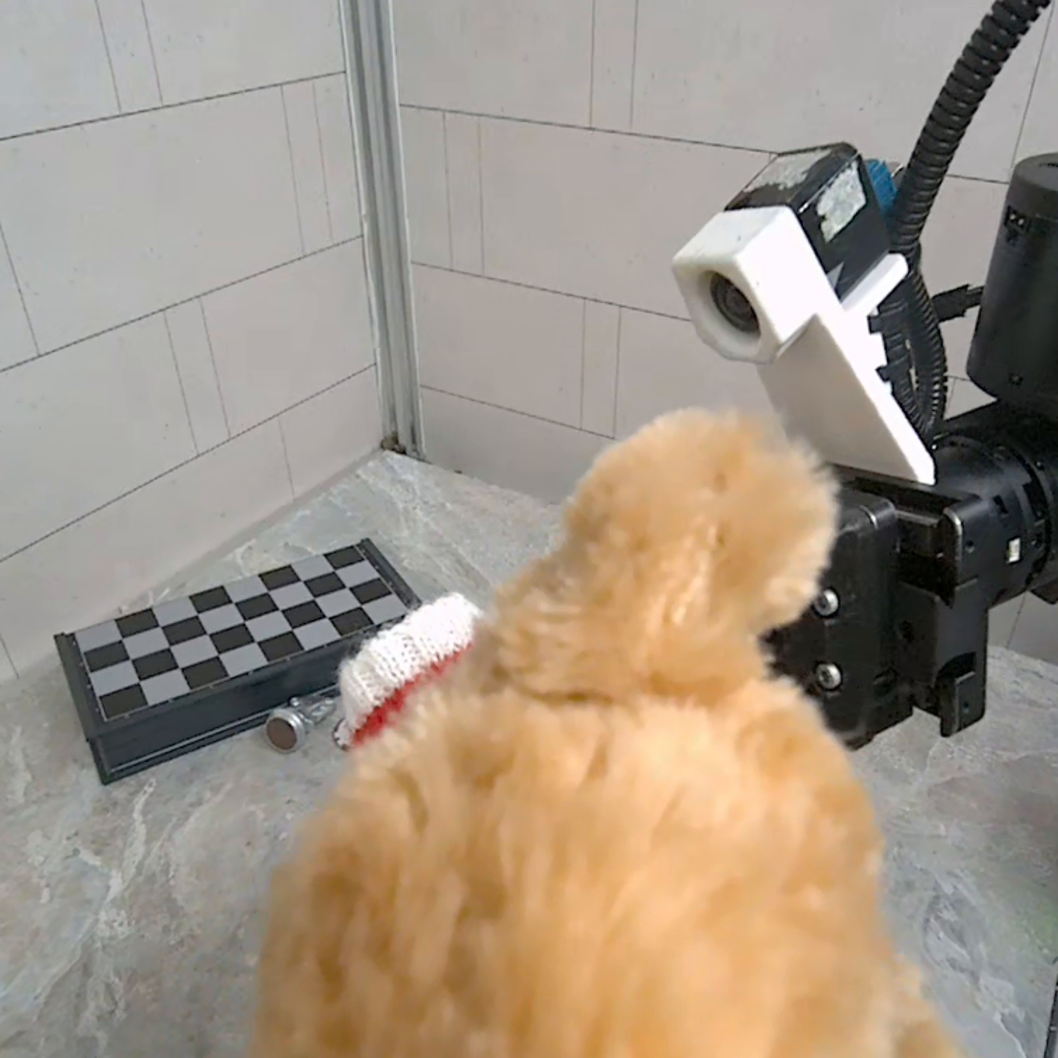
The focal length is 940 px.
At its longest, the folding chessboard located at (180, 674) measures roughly 24.2 cm.
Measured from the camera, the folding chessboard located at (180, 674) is 66.0 cm away.
